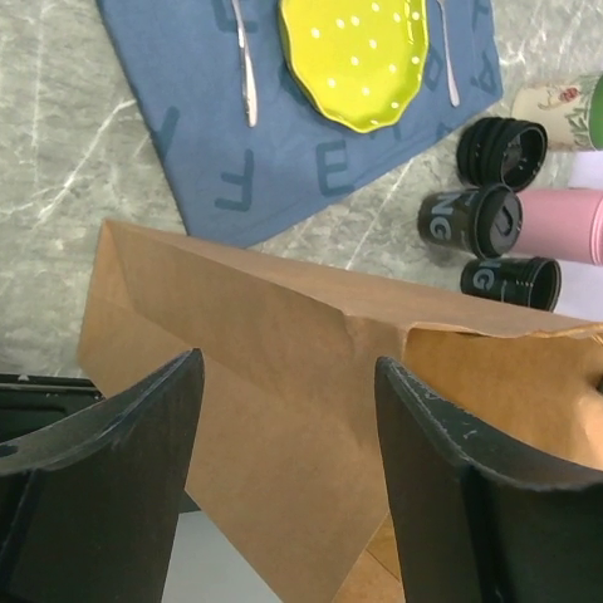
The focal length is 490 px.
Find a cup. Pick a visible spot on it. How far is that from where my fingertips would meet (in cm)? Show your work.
Where the fingertips would meet: pixel (287, 363), depth ≈ 14.9 cm
Cup: pixel (578, 112), depth ≈ 63.8 cm
Forward = object depth - fingertip depth = 63.8 - 14.9 = 48.9 cm
Right of the fingertips ≈ 36.1 cm
Down from the fingertips ≈ -27.0 cm
Distance = √(forward² + right² + down²) = √(48.9² + 36.1² + (-27.0)²) = 66.5 cm
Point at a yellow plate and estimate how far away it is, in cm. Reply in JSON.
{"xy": [354, 53], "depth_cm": 49.6}
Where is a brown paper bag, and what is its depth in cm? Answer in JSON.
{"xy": [290, 333], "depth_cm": 20.5}
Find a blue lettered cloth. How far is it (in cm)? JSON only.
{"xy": [246, 182], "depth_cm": 45.3}
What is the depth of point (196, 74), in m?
0.40
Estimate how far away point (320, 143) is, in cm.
50.1
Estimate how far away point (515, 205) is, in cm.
56.2
